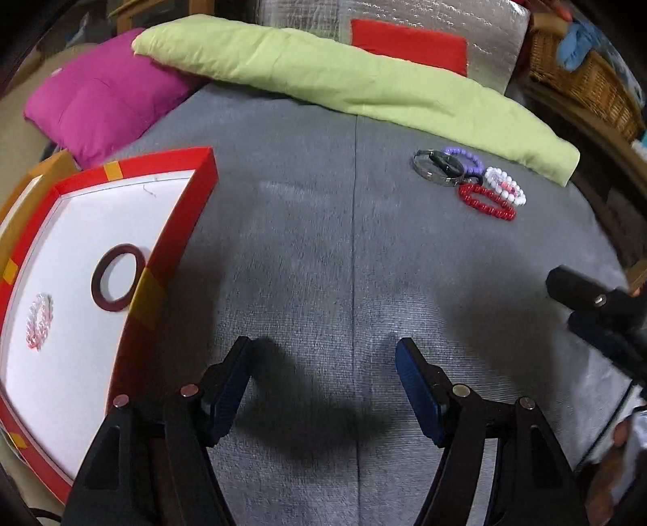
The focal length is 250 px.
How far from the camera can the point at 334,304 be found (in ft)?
0.445

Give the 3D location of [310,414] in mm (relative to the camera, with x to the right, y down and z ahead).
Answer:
(-6, 63, 103)

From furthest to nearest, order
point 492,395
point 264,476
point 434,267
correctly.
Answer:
point 434,267
point 492,395
point 264,476

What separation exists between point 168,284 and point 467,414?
158 mm

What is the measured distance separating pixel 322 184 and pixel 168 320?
0.509 ft

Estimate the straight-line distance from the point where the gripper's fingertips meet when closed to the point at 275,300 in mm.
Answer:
34

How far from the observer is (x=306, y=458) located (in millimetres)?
91

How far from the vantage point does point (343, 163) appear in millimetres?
222

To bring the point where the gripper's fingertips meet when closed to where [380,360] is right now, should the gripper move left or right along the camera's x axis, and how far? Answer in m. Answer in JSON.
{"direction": "right", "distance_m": 0.030}

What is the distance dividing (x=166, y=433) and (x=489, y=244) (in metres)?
0.237

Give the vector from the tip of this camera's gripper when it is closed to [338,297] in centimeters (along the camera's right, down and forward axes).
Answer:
(0.9, -2.4, 0.8)

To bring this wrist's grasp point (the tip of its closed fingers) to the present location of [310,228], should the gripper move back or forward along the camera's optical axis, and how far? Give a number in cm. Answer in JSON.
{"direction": "forward", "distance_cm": 3.7}

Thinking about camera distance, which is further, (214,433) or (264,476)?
(264,476)

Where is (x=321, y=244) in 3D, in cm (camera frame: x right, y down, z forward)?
(-0.1, -2.1, 16.0)

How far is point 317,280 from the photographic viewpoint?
14.4 centimetres

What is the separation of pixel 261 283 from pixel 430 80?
413 mm

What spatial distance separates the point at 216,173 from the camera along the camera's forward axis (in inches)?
7.06

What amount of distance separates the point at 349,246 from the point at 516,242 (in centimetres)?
16.9

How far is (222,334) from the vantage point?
0.391 feet

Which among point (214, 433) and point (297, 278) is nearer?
point (214, 433)

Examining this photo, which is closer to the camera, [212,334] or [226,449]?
[226,449]

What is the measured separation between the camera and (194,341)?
11.5cm

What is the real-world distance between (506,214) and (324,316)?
0.702ft

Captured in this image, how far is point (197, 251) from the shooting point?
14.6 centimetres

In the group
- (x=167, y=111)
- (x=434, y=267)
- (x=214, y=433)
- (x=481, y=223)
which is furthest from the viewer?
(x=167, y=111)

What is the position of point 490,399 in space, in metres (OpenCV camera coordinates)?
(0.096, 0.070, 0.106)

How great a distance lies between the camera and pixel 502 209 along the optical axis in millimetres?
209
